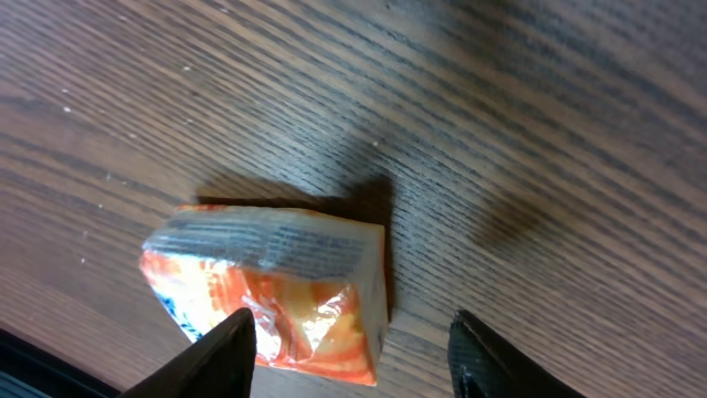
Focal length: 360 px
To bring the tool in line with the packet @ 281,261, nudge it left.
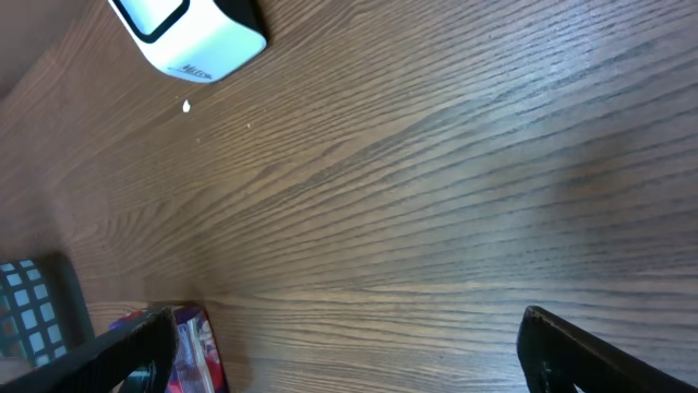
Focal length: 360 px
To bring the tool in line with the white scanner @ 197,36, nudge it left.
